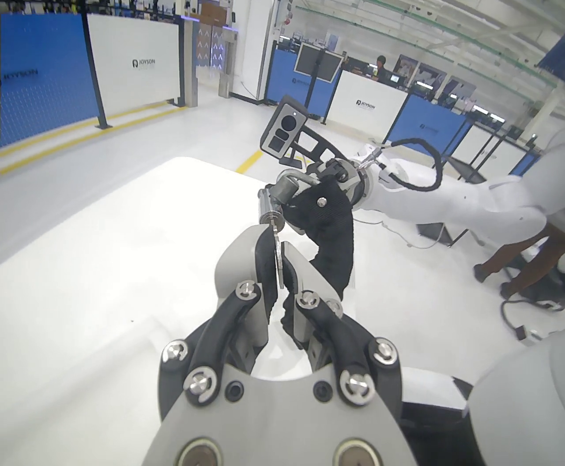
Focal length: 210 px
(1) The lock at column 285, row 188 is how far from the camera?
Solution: Looks like 176 millimetres.
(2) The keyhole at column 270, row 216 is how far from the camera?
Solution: Looks like 153 millimetres.
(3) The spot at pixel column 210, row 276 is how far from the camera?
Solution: Looks like 378 millimetres.
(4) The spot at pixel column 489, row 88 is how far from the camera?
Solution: Looks like 3448 millimetres.
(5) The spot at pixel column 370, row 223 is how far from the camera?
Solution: Looks like 2028 millimetres.
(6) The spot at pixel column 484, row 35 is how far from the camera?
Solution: Looks like 3036 millimetres.
